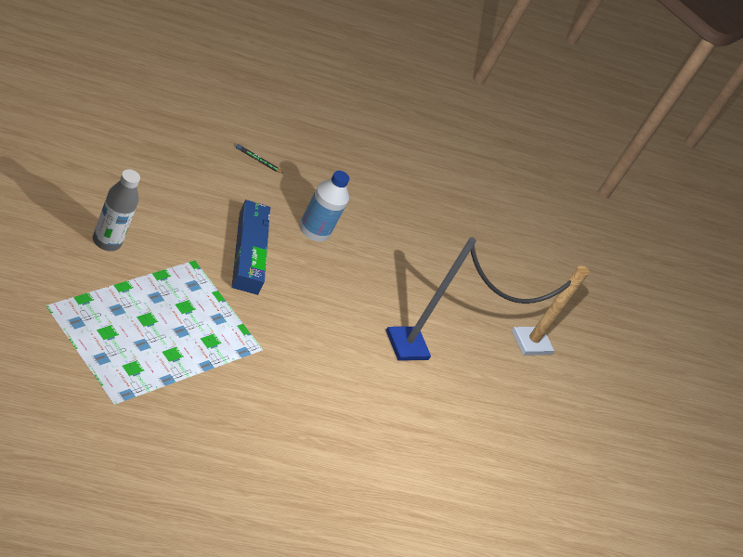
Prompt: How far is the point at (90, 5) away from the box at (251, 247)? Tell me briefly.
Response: About 0.68 meters apart.

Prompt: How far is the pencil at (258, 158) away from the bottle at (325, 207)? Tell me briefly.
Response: About 0.21 meters apart.

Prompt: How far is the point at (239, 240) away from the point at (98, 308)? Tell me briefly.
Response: About 0.31 meters apart.

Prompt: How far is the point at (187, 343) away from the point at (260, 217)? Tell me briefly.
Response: About 0.32 meters apart.

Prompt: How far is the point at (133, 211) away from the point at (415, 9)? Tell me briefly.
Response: About 1.14 meters apart.

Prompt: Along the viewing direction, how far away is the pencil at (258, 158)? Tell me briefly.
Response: I'd say 2.72 meters.

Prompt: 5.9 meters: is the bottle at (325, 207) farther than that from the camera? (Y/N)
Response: N

